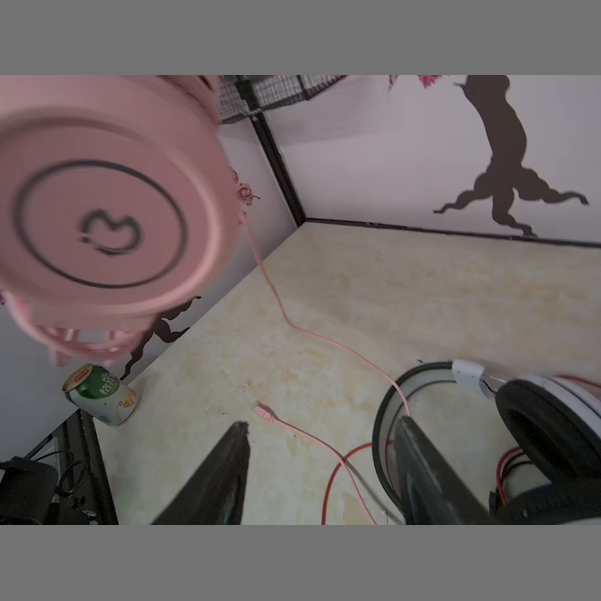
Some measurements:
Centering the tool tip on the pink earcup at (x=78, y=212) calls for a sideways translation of 8.6 cm left.
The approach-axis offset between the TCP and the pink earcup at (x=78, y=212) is 3.8 cm.
